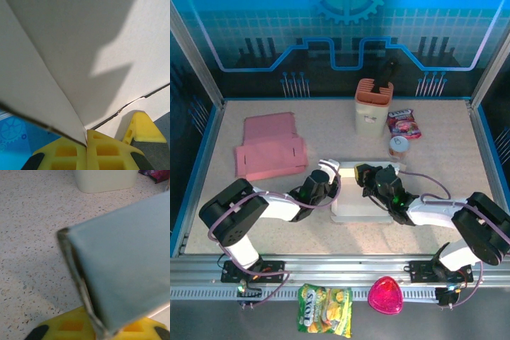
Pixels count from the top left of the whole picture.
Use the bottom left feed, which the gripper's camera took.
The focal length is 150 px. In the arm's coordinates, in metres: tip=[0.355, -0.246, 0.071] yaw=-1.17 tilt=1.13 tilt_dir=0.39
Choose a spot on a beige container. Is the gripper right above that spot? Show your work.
Beige container: at (105, 178)
Spot straight below the gripper: (99, 330)
Error right in the image ≈ 0.007 m
Error up in the image ≈ 0.239 m
Image right, in the arm's axes = (cos(yaw), sin(yaw)) = (cos(-1.17), sin(-1.17)) = (0.390, -0.921)
Image up, in the arm's axes = (-sin(yaw), cos(yaw)) = (0.921, 0.390)
Move = error right × image right + error up × image up = 0.007 × (0.390, -0.921) + 0.239 × (0.921, 0.390) = (0.223, 0.087) m
Target = tip + move = (0.355, -0.246) + (0.223, 0.087) = (0.578, -0.159) m
Length of the move = √(0.223² + 0.087²) = 0.239 m
Lined up (within 0.02 m)? 0.239 ≥ 0.02, so no
